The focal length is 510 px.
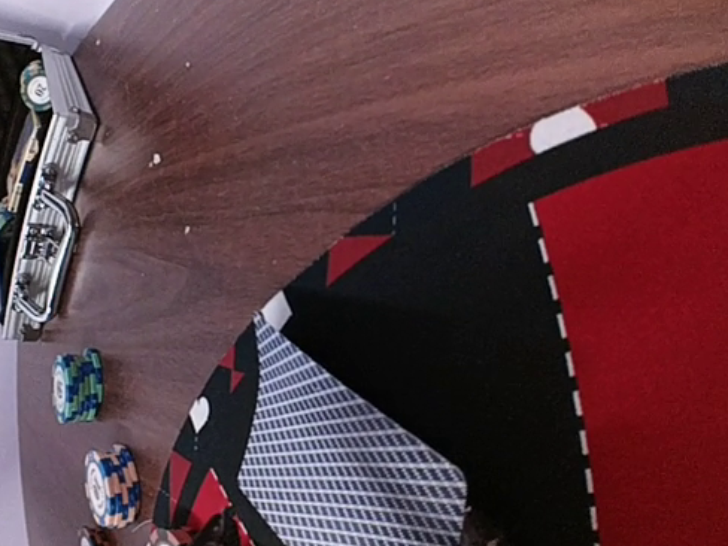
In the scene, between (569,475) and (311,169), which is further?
(311,169)

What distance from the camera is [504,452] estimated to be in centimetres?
9.7

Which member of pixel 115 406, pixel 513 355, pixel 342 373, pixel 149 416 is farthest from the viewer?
pixel 115 406

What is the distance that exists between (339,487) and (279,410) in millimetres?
31

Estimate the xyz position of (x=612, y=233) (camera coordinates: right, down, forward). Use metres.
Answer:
(0.046, -0.007, 0.087)

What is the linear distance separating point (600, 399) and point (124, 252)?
0.232 m

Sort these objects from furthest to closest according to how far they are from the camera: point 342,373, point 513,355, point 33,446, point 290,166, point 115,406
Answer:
1. point 33,446
2. point 115,406
3. point 290,166
4. point 342,373
5. point 513,355

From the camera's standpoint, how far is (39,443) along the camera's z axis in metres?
0.364

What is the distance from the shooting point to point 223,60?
19.3 cm

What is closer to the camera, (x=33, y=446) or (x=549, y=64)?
(x=549, y=64)

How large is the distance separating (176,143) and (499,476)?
0.624ft

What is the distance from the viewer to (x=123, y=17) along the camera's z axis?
12.13 inches

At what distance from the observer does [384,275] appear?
12.2 cm

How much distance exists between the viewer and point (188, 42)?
22.0cm

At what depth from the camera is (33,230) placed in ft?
1.014

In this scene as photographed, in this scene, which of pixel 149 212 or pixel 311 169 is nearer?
pixel 311 169

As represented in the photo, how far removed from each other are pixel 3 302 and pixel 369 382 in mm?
384

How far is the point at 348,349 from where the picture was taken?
12.8cm

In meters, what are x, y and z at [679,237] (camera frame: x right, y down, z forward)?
(0.056, -0.006, 0.078)

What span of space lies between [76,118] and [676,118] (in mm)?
337

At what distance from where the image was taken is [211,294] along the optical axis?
0.588ft

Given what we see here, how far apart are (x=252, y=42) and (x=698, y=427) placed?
0.188 m

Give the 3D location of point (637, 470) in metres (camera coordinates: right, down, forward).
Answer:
(0.050, 0.036, 0.078)
